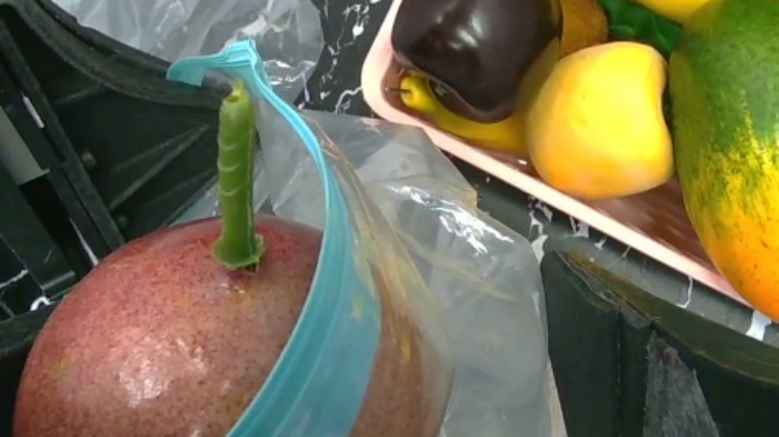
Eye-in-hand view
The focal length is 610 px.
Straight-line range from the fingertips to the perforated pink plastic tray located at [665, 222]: 21 cm.
